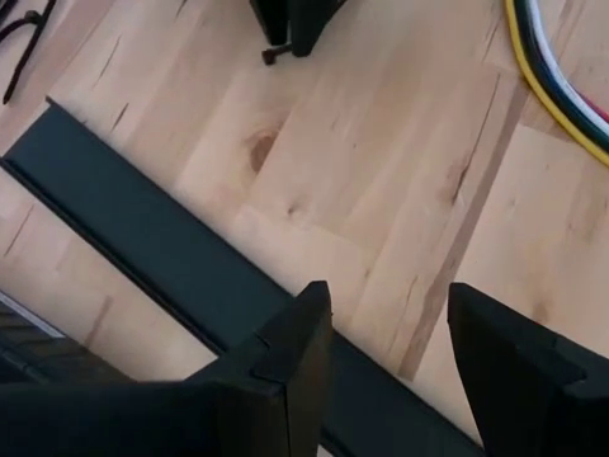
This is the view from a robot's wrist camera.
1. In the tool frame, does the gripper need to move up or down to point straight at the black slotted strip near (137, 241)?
down
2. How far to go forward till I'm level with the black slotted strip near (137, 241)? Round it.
0.13 m
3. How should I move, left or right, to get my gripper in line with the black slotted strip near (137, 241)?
left
